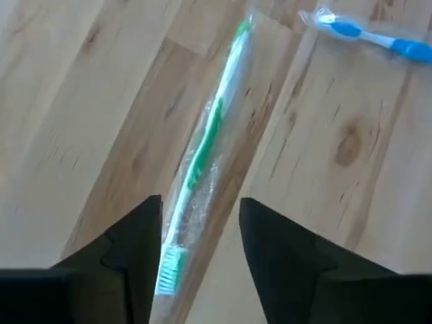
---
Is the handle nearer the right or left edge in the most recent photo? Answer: right
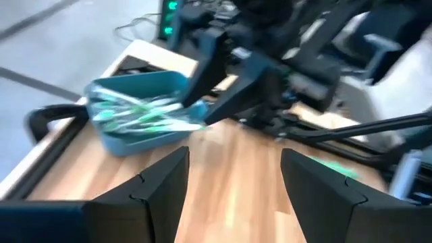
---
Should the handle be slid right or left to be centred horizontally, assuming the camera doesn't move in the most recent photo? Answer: right
